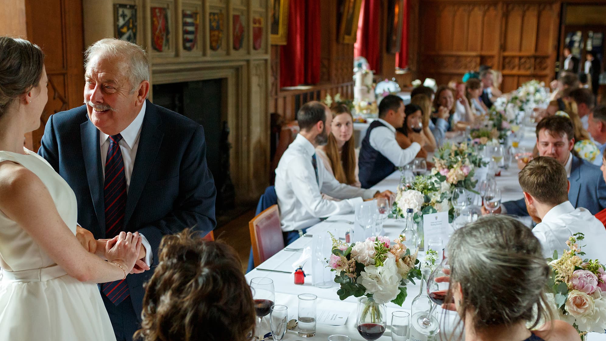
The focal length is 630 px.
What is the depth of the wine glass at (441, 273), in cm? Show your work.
Opposite edges: (443, 259), (442, 304)
Physical size ≈ 14.7 cm
Size in pixels = sqrt((443 - 442)^2 + (304 - 259)^2) = 45 px
Depth = focal length * physical size / size in pixels = 630 * 14.7 / 45 = 205.8 cm
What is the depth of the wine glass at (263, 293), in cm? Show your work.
Opposite edges: (260, 276), (269, 331)
Physical size ≈ 17.9 cm
Size in pixels = sqrt((269 - 260)^2 + (331 - 276)^2) = 56 px
Depth = focal length * physical size / size in pixels = 630 * 17.9 / 56 = 201.4 cm
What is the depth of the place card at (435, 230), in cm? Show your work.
Opposite edges: (444, 211), (444, 247)
Physical size ≈ 17.1 cm
Size in pixels = 247 - 211 = 36 px
Depth = focal length * physical size / size in pixels = 630 * 17.1 / 36 = 299.2 cm
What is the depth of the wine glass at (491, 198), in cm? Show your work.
Opposite edges: (491, 187), (491, 213)
Physical size ≈ 14.8 cm
Size in pixels = 213 - 187 = 26 px
Depth = focal length * physical size / size in pixels = 630 * 14.8 / 26 = 358.6 cm
